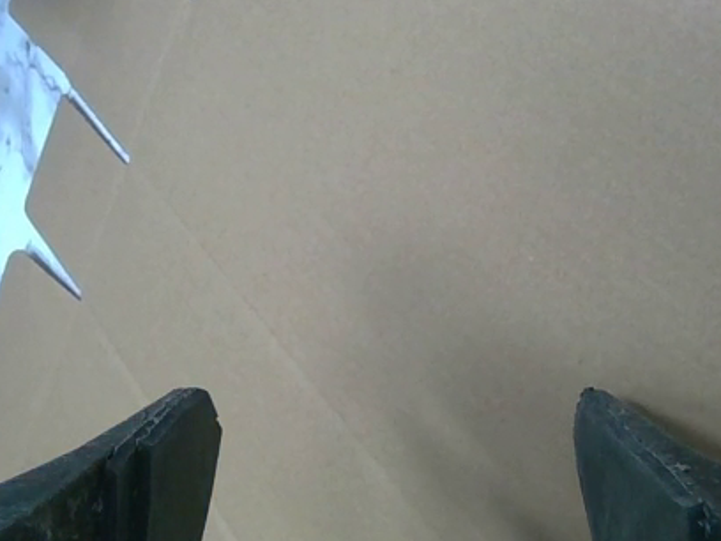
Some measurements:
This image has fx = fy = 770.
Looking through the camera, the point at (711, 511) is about eight centimetres away.
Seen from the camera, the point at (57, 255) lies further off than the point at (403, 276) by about thirteen centimetres.
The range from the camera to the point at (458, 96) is eighteen centimetres.
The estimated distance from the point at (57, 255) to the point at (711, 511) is twenty-nine centimetres.
